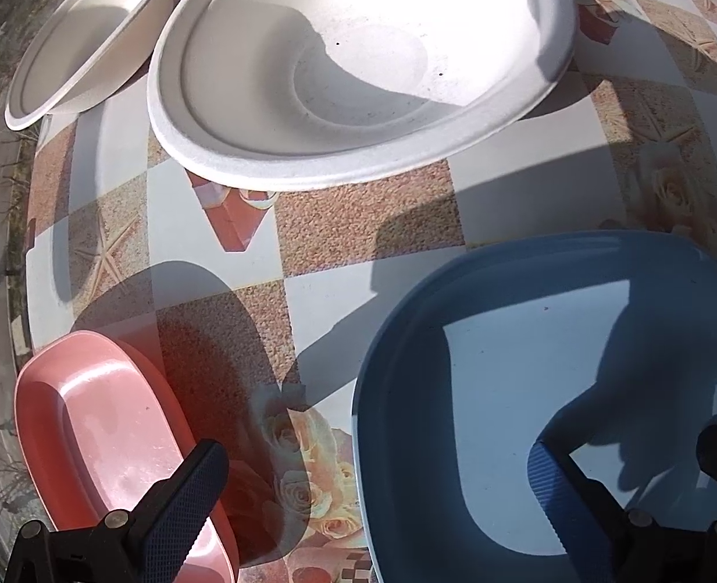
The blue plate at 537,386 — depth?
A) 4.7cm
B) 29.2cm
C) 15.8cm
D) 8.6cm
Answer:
D) 8.6cm
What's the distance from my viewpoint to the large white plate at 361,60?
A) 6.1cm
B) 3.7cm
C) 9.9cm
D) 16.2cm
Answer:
C) 9.9cm
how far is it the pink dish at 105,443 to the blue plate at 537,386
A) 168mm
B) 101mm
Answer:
A) 168mm
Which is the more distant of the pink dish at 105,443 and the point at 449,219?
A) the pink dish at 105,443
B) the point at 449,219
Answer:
A) the pink dish at 105,443
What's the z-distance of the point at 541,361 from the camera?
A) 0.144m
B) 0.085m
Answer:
B) 0.085m
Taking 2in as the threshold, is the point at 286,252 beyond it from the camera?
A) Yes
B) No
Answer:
A) Yes
